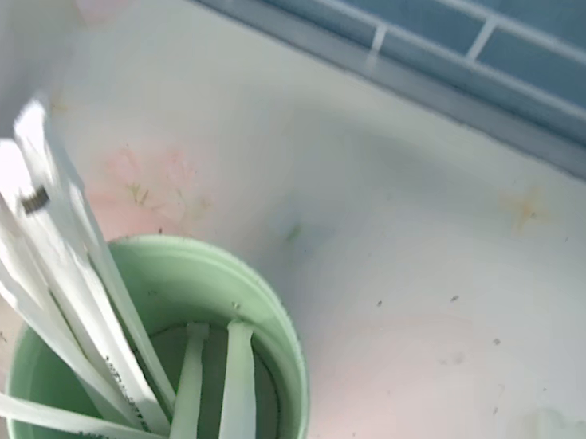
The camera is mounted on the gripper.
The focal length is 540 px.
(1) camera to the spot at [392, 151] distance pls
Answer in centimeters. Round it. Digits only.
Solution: 40
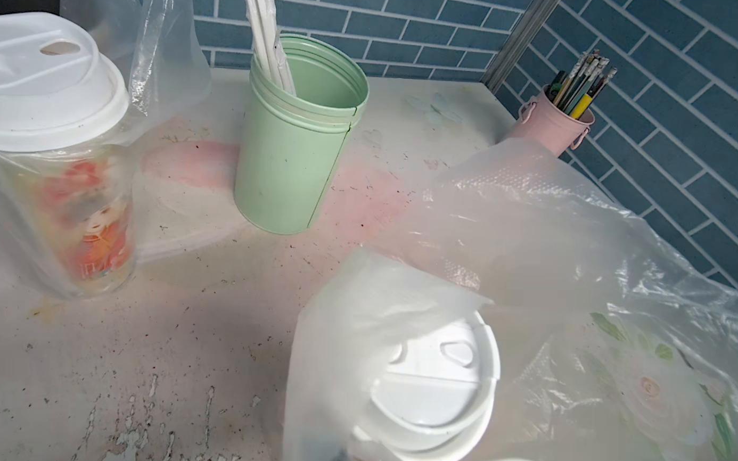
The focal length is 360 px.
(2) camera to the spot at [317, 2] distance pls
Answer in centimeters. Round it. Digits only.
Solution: 56
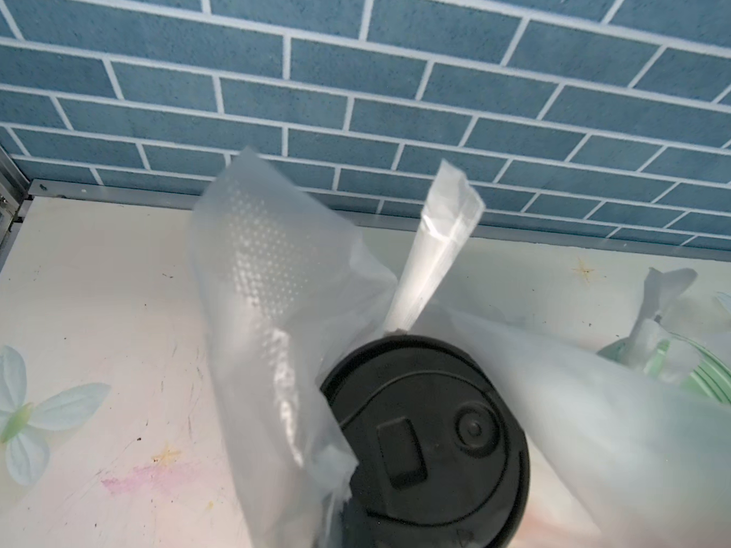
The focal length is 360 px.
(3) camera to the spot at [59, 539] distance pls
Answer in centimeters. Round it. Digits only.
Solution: 24
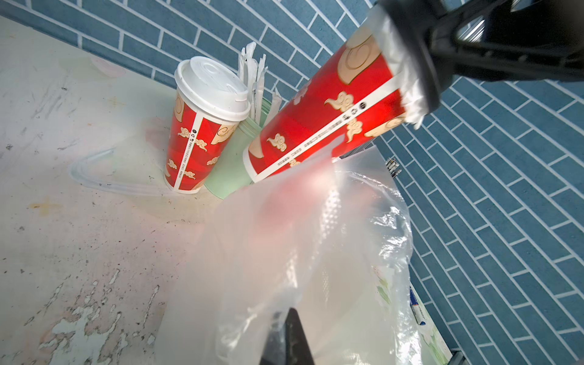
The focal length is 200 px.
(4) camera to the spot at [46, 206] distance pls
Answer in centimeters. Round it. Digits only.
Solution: 23
